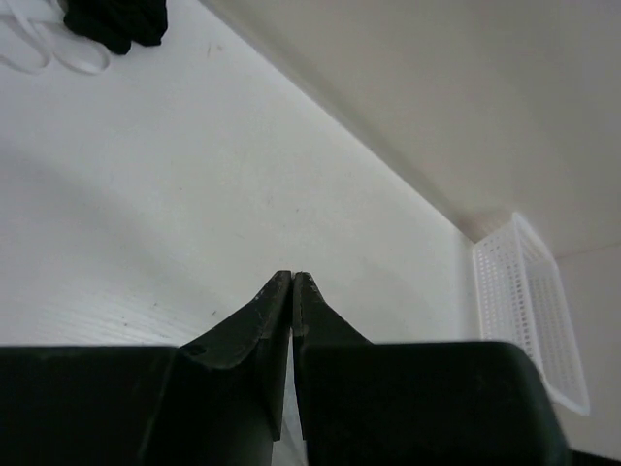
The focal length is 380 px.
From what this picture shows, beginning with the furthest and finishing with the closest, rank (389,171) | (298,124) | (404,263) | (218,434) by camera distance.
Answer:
1. (389,171)
2. (404,263)
3. (298,124)
4. (218,434)

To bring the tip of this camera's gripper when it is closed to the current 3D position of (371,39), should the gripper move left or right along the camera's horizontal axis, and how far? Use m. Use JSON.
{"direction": "right", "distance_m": 0.097}

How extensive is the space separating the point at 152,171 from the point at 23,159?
9.9 cm

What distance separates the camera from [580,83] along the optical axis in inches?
20.10

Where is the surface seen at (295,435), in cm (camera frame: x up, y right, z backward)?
(-19.0, -0.8, -36.3)

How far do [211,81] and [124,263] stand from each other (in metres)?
0.243

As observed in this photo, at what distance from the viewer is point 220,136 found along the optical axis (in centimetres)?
42.0

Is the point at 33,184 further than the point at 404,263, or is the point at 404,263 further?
the point at 404,263

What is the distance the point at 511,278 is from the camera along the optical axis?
0.698 m

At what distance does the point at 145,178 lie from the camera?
0.343 m

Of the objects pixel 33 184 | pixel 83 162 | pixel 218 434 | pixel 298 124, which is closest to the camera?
pixel 218 434

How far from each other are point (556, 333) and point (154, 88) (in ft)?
2.891

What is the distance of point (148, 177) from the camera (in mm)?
345

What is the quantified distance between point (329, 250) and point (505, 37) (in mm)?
352

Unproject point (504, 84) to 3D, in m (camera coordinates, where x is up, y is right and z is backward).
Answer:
(0.217, 0.285, -0.531)

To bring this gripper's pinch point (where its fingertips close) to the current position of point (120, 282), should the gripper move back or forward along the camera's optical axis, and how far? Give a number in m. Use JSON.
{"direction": "forward", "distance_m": 0.151}

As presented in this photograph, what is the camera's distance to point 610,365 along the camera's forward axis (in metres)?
0.721

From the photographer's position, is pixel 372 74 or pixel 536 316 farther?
pixel 536 316

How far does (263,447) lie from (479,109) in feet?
2.016

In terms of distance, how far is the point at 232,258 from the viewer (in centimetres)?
38.1

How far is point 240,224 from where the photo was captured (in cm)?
40.0

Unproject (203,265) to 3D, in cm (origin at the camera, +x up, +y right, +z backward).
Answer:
(-2.6, -9.4, -35.6)

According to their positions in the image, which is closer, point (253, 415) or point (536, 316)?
point (253, 415)

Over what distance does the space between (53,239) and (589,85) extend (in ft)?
2.156

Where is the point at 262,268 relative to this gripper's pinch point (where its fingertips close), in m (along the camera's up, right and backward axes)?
(-0.015, -0.039, -0.253)

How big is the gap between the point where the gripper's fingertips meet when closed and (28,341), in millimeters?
211

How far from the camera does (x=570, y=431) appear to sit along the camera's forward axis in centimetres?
72.0
